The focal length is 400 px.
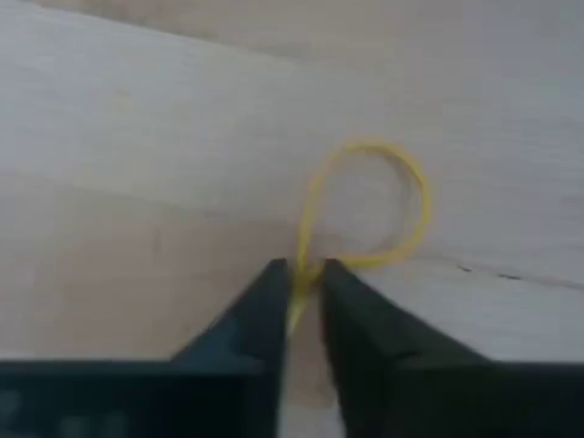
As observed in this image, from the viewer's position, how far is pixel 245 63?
0.096 metres

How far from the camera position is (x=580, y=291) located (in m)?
0.112

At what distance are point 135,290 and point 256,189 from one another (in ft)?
0.126

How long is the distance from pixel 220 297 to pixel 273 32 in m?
0.067

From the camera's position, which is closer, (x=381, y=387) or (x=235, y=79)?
(x=381, y=387)

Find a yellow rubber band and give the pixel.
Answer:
[366,208]

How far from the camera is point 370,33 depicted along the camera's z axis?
0.101 m

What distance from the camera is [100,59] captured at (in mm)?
91

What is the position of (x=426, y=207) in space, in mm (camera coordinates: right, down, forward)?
(34, -3, 105)

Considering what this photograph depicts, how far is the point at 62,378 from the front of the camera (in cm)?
3.2

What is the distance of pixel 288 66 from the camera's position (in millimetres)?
98

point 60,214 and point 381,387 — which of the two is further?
point 60,214

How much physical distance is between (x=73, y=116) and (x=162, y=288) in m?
0.047

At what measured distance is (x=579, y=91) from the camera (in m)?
0.110

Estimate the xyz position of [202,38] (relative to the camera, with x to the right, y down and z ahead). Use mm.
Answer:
(-22, -44, 94)

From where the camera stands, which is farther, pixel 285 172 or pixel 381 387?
pixel 285 172

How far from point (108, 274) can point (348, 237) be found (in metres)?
0.060

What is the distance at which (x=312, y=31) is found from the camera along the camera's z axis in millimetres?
99
